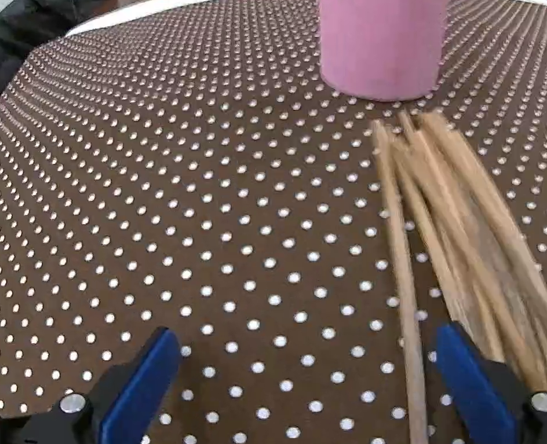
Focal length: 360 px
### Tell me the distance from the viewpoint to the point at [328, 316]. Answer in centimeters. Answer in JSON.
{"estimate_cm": 12.3}

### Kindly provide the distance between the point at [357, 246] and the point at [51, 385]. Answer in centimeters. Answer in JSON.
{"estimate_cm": 14.1}

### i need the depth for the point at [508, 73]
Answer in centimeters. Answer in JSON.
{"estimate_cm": 22.1}

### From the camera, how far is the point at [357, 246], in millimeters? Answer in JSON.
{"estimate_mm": 141}

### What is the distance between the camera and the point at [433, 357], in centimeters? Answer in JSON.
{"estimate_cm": 10.7}

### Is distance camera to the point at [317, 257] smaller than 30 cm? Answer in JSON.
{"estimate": true}

